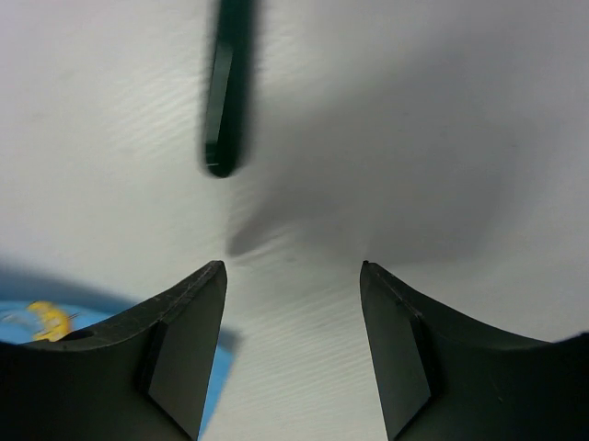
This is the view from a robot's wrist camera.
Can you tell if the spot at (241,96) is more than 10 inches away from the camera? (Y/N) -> N
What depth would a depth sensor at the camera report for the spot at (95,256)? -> 6.5 inches
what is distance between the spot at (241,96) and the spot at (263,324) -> 4.1 inches
